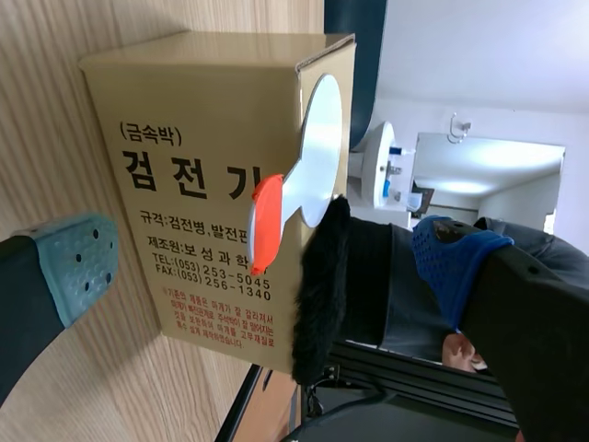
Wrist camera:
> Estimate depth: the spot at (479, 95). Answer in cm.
I'd say 225.6 centimetres.
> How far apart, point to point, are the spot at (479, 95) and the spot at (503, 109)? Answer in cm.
~23.1 centimetres
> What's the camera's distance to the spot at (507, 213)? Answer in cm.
Estimated at 276.3 centimetres.
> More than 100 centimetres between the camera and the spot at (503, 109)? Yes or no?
Yes.
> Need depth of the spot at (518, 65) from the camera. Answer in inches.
73.5 inches, roughly.
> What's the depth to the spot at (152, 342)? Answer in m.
Approximately 0.244 metres.
